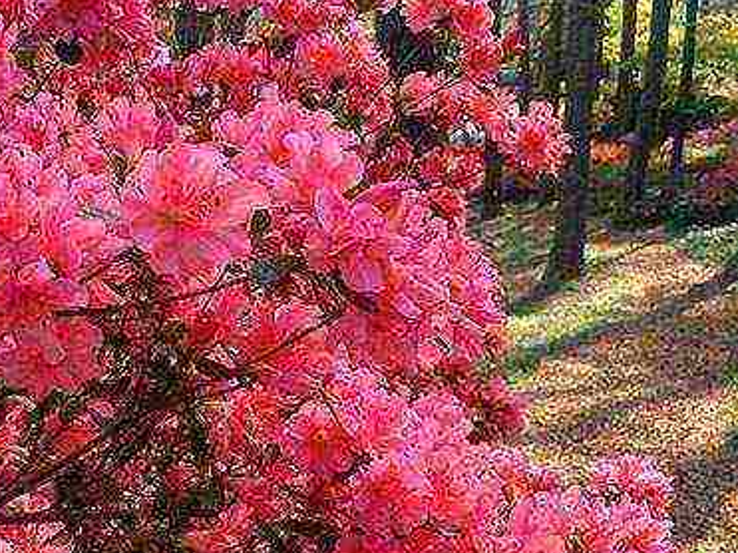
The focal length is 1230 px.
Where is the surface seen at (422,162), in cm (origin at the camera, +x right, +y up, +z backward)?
(19, 40, -434)

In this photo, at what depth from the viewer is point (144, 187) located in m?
1.40

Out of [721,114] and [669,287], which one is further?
[721,114]

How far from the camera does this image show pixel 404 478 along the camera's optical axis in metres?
1.86

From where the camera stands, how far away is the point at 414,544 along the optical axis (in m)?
1.89

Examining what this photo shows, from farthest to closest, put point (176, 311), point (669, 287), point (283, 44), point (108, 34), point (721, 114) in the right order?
point (721, 114) > point (669, 287) > point (283, 44) > point (108, 34) > point (176, 311)

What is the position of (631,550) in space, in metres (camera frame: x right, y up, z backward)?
(0.69, -0.72, -3.22)

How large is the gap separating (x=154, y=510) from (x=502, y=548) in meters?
0.63

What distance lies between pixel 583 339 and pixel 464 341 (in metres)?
8.88

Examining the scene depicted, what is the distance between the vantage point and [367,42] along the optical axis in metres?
3.97

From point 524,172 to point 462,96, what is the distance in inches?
18.3

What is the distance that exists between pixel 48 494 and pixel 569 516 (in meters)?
1.17

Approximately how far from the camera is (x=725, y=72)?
22921mm

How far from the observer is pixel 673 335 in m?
11.5

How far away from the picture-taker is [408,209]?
1613mm

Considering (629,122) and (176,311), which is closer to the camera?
(176,311)

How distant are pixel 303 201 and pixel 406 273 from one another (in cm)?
16

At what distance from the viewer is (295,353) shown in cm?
183

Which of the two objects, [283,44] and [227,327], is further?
[283,44]

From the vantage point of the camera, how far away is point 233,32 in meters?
4.24

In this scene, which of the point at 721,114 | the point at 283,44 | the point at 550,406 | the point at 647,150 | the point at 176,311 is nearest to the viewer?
the point at 176,311

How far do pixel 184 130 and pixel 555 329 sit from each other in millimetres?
9976

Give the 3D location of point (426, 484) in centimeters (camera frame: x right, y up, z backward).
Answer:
(9, -32, -187)
